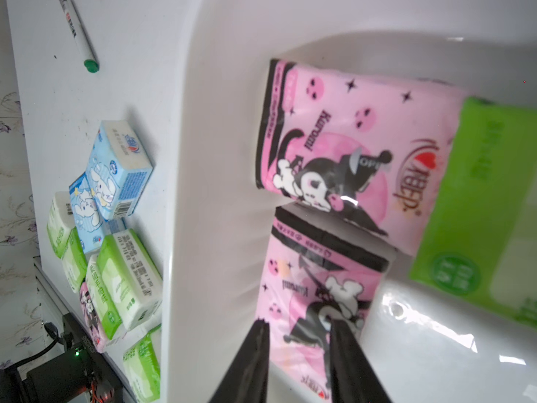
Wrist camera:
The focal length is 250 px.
In the photo, the green packet at (533, 239) is found to the right of the gripper.
Measured from the fingertips, the green-and-white pocket tissue packet at (124, 263) is 20.4 centimeters away.
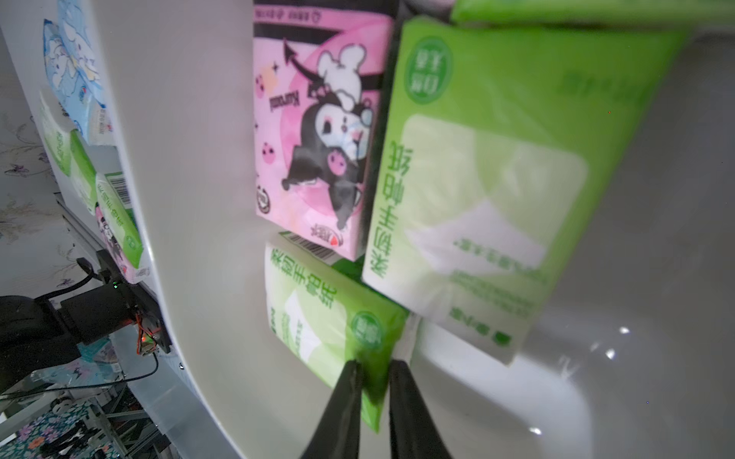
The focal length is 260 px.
In the photo, the green packet at (519, 107) is found to the right of the gripper.
Measured from the fingertips, the pink packet at (320, 43) is 10.2 centimeters away.
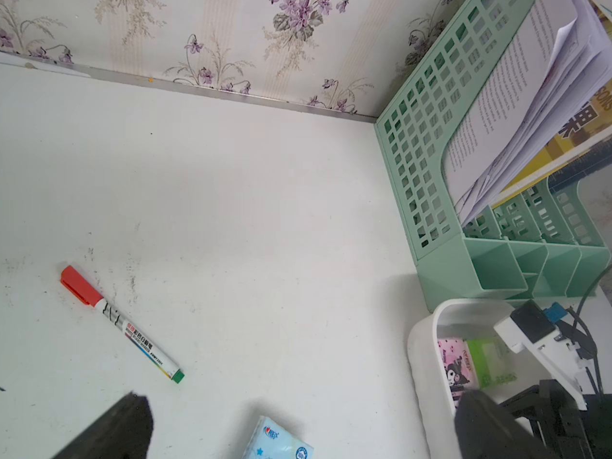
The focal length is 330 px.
In the photo, the marker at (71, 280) is found to the left of the gripper.
Measured from the fingertips, the white storage box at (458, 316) is 36.7 centimeters away.
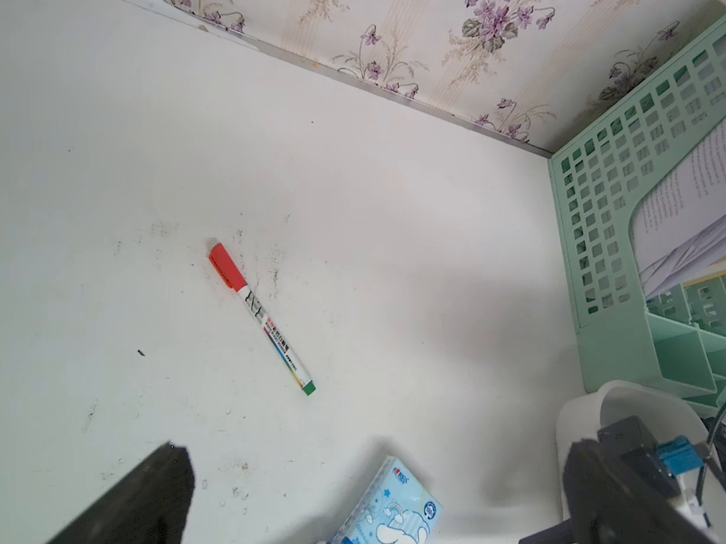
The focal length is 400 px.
In the photo, the marker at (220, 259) is found to the left of the gripper.
Measured from the fingertips, the blue packet at (386, 531) is 24.4 centimeters away.
